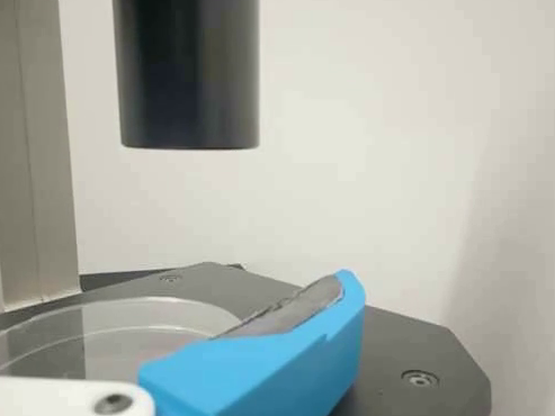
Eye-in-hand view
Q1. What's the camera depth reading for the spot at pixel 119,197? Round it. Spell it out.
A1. Eighty-three centimetres

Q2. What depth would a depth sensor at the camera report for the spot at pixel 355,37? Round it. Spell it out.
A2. Sixty-six centimetres

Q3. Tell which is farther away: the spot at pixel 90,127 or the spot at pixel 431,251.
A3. The spot at pixel 90,127

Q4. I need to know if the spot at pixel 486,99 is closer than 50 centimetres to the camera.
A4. Nope

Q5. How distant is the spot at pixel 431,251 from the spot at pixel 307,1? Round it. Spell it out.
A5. Thirty-eight centimetres

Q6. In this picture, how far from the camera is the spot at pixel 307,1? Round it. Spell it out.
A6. Sixty-eight centimetres

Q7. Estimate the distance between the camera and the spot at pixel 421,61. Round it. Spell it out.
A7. Sixty-four centimetres

